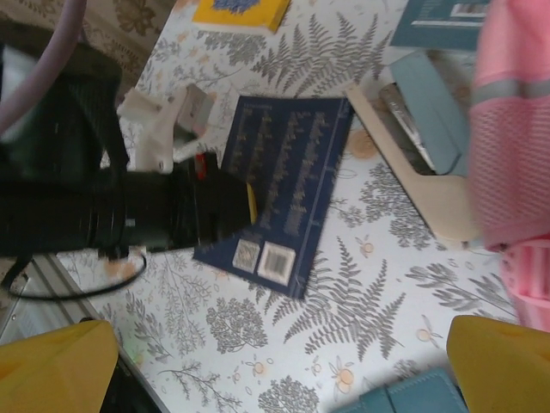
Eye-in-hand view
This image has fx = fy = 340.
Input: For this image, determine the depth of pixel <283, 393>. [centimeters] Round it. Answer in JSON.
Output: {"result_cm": 28}
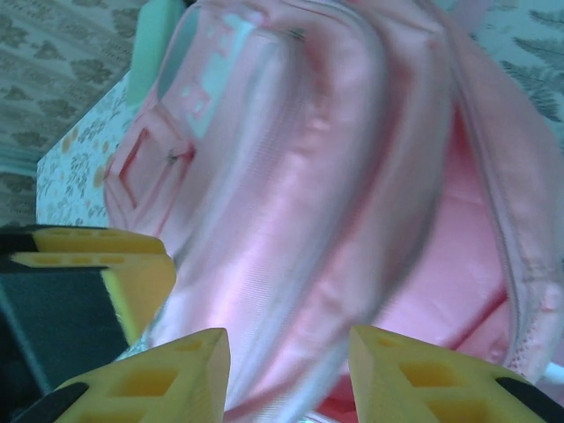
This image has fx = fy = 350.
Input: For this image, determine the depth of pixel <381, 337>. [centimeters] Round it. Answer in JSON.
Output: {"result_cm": 8}
